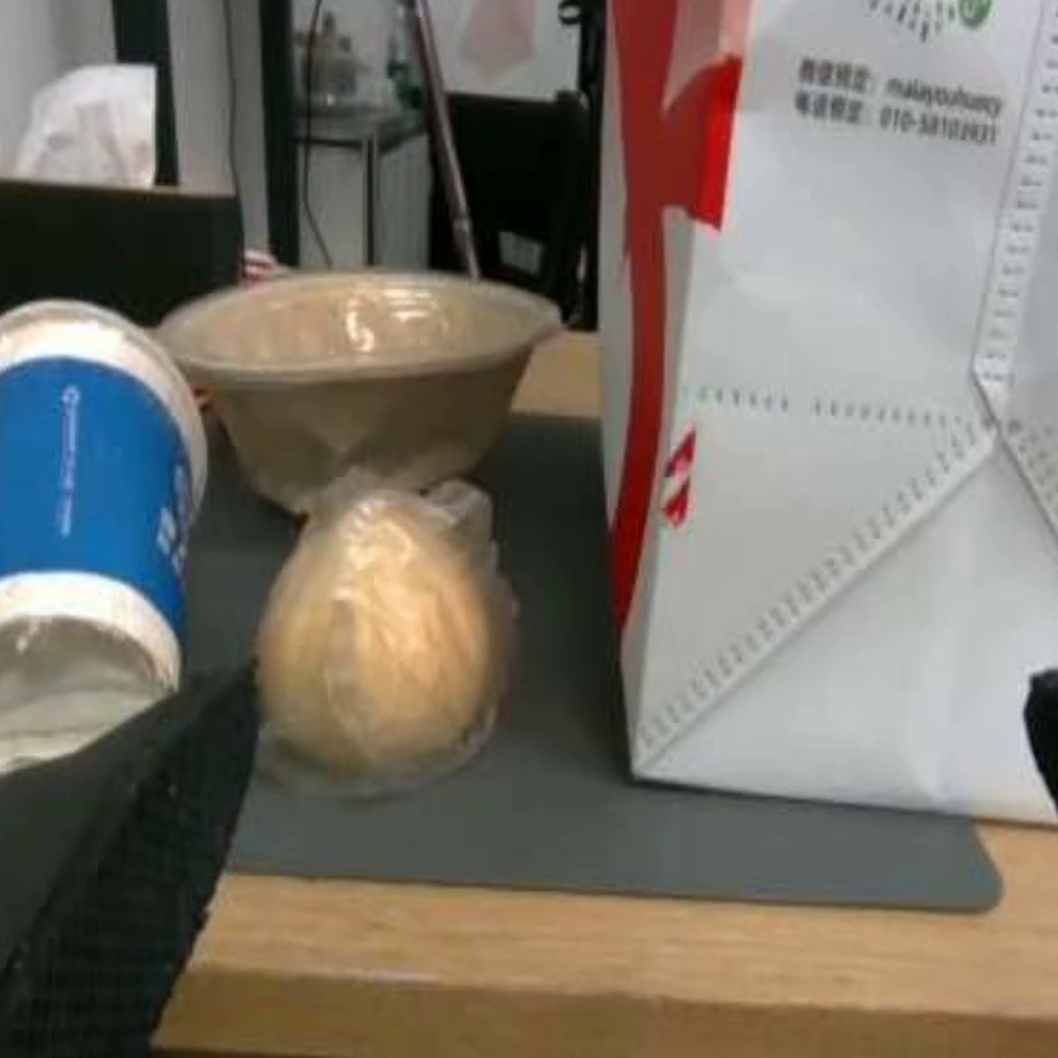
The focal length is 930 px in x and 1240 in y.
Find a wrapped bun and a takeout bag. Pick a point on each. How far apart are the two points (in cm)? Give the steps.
Wrapped bun: at (382, 641), depth ≈ 28.3 cm
Takeout bag: at (1018, 376), depth ≈ 26.1 cm
Gap in the image plane ≈ 19.2 cm
Depth gap = 28.3 − 26.1 = 2.2 cm
Total distance = √(gap in the image plane² + depth gap²) = √(19.2² + 2.2²) = 19.3 cm
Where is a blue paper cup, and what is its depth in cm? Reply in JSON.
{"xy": [60, 529], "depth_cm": 29.1}
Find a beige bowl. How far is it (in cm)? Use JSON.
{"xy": [357, 372], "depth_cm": 40.8}
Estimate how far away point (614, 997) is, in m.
0.24
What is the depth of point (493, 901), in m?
0.26
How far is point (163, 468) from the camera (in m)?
0.34
